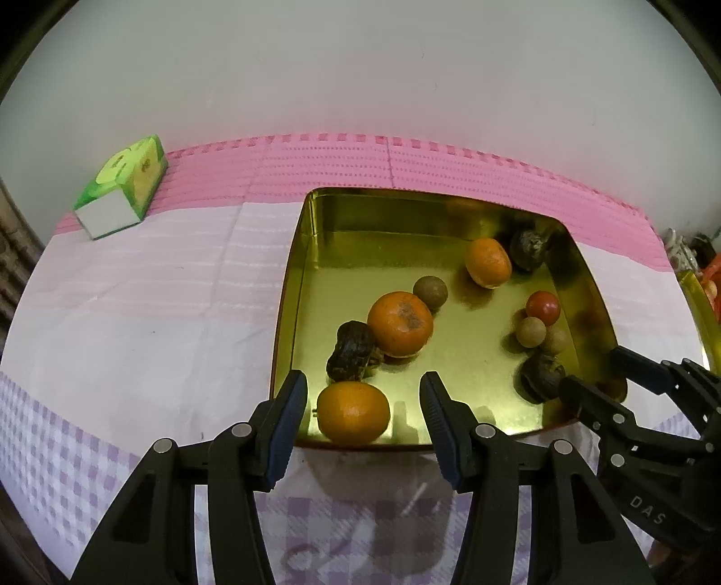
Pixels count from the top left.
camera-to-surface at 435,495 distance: 13.7 cm
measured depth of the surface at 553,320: 18.1 cm
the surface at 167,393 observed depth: 15.6 cm
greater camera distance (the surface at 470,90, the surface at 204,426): the surface at 470,90
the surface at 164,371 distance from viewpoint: 16.3 cm
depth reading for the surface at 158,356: 16.8 cm
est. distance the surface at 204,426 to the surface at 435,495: 15.2 cm
